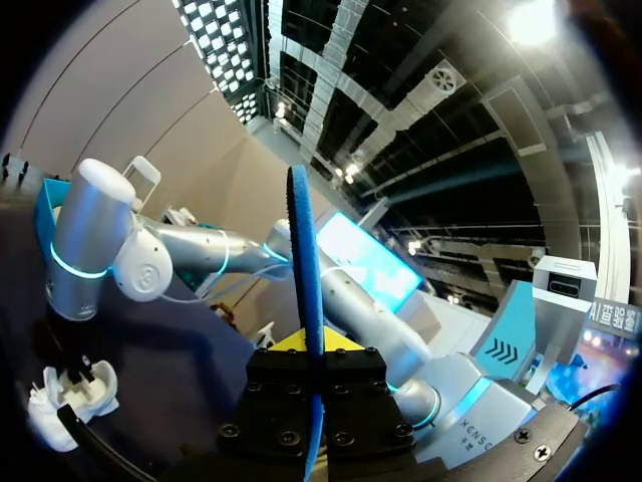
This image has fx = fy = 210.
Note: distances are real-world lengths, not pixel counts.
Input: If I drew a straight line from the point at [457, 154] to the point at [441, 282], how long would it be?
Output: Approximately 648.4 centimetres.
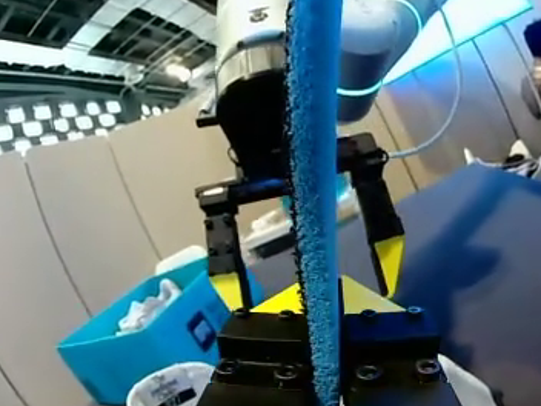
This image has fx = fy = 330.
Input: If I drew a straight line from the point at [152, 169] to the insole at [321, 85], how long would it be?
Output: Approximately 268.4 centimetres.
